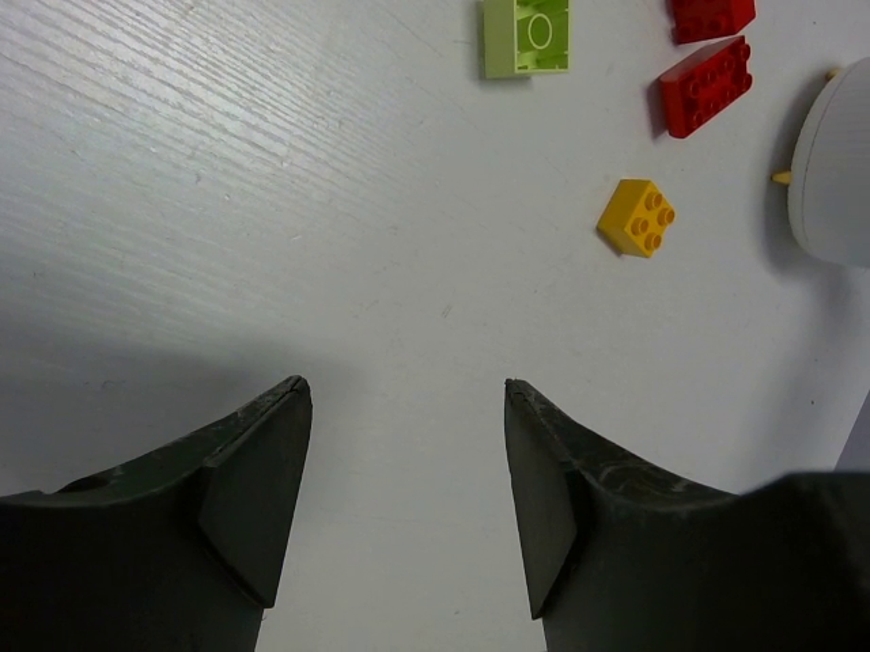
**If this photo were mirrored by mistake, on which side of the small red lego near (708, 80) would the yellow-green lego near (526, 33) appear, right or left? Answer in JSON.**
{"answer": "right"}

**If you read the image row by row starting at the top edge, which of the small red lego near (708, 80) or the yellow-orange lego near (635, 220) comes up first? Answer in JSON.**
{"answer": "the small red lego"}

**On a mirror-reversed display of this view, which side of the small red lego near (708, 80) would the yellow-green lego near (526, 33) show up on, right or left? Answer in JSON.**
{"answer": "right"}

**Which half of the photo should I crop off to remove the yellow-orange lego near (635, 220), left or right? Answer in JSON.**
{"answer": "right"}

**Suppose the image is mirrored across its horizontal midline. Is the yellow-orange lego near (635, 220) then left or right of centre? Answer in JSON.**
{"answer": "right"}

